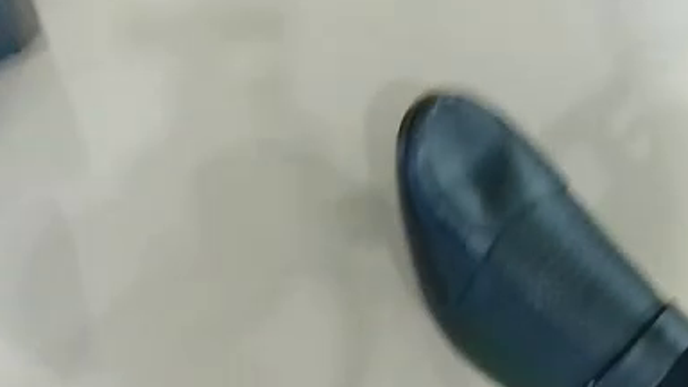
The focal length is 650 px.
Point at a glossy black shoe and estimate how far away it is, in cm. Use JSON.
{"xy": [543, 305], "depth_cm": 28.9}
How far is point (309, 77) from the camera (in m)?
0.337
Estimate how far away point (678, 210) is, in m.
0.439
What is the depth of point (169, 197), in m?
0.328
